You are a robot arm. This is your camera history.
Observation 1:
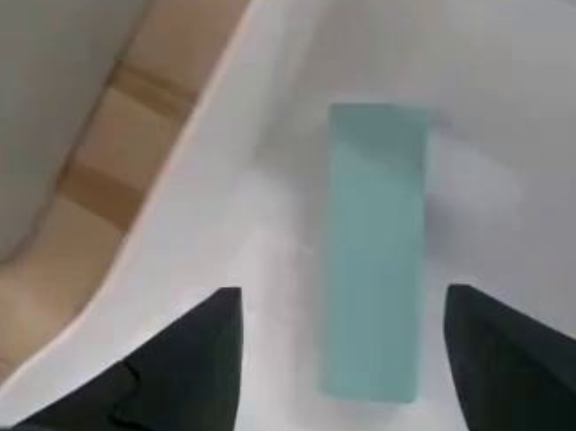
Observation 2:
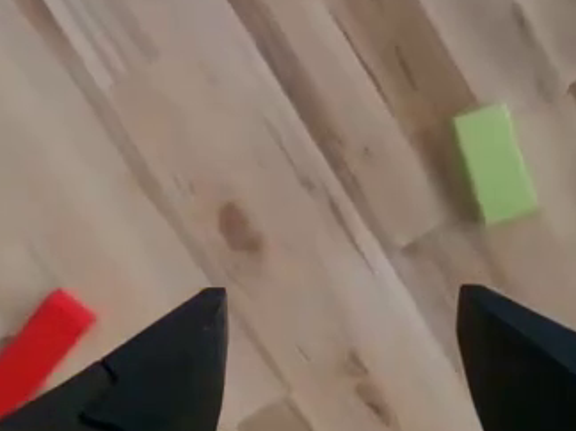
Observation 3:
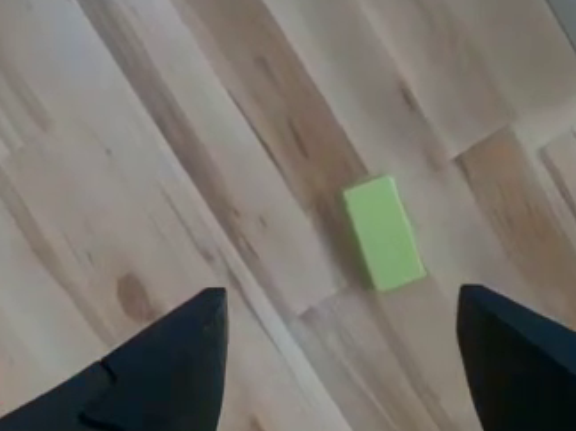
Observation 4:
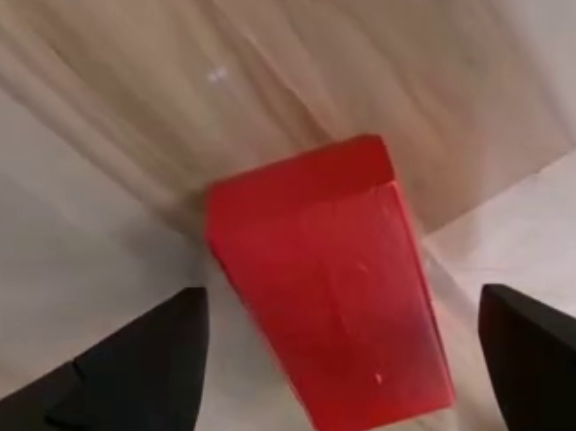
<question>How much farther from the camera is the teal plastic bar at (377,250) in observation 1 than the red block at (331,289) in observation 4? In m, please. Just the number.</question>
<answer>0.087</answer>
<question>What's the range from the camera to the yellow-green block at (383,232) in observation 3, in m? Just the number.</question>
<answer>0.319</answer>
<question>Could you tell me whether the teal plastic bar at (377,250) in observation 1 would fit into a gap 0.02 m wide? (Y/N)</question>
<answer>N</answer>
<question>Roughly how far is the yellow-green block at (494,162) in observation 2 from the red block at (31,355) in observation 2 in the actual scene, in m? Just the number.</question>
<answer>0.285</answer>
